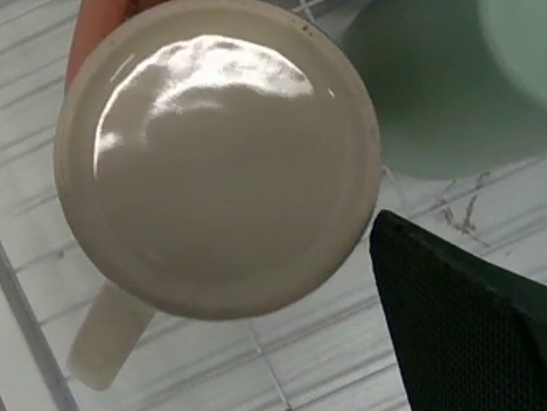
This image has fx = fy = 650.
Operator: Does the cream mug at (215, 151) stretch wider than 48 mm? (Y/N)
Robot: Y
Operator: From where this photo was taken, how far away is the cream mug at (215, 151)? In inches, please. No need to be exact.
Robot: 6 in
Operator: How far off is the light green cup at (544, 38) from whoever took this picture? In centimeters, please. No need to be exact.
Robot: 15 cm
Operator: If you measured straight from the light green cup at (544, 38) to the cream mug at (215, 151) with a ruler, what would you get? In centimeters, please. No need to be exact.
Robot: 8 cm
